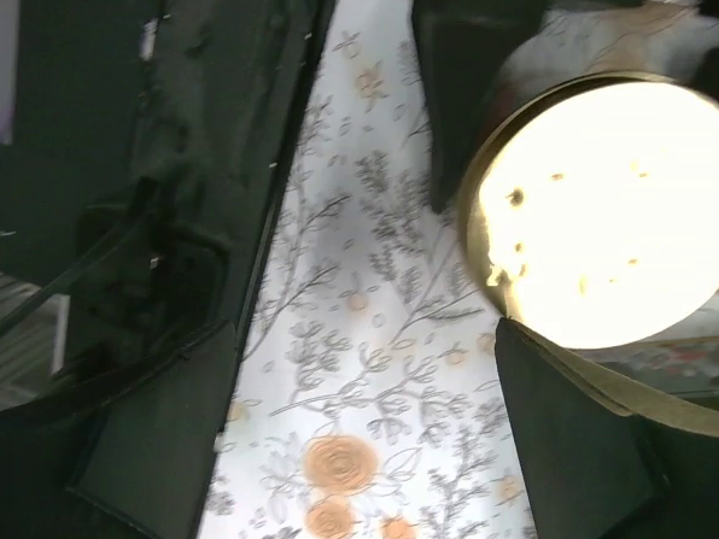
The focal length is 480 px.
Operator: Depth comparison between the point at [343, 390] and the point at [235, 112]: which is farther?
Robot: The point at [343, 390].
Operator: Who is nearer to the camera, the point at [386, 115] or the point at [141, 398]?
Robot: The point at [141, 398].
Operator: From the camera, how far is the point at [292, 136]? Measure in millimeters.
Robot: 205 millimetres.
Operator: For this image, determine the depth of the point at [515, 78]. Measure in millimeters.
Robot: 187 millimetres.
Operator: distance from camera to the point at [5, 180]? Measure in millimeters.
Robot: 220 millimetres.
